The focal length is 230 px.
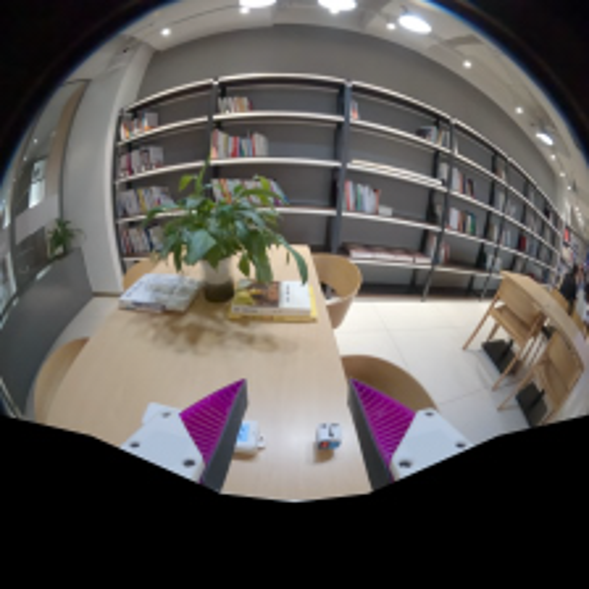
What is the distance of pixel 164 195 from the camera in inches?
69.33

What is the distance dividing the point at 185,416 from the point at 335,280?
1.027 meters

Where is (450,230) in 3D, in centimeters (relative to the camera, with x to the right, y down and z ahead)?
(157.9, -64.5, 186.8)

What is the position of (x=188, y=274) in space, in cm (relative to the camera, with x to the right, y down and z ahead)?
(-40.2, -7.1, 79.9)

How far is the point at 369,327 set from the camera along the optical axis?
1.815 meters

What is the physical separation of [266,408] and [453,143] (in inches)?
96.82

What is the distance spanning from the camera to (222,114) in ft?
4.341

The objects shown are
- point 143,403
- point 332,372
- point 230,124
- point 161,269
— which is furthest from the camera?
point 230,124

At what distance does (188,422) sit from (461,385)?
5.719 ft

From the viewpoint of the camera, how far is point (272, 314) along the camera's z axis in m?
0.573

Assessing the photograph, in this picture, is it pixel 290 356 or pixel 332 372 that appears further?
pixel 290 356

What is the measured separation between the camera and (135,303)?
0.564 meters

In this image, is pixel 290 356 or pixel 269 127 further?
pixel 269 127

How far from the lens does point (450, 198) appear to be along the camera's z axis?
192.2 cm

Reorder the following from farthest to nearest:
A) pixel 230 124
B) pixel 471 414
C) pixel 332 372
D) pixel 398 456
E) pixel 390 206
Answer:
pixel 390 206 → pixel 230 124 → pixel 471 414 → pixel 332 372 → pixel 398 456

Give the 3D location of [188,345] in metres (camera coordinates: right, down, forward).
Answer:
(-0.246, 0.119, 0.479)

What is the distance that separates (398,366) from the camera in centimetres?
47.3

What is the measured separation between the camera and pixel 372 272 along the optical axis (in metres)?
2.373

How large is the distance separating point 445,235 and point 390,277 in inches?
33.82

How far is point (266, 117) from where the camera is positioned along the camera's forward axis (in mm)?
1464

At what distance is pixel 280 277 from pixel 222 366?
1.439 ft

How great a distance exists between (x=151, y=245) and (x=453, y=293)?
3496 millimetres

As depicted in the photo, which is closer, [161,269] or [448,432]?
[448,432]
